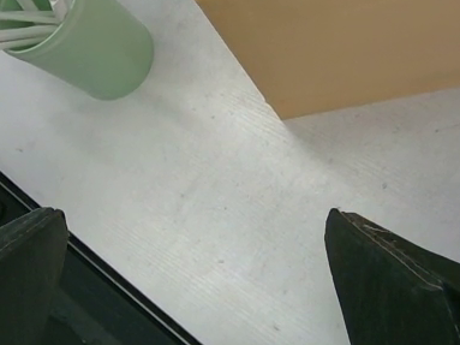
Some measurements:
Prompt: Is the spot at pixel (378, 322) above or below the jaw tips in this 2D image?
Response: below

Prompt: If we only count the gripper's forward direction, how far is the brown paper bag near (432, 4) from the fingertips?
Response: approximately 148 mm

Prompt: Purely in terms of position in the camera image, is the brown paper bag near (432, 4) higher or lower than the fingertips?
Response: higher

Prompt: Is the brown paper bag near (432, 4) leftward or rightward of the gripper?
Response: right

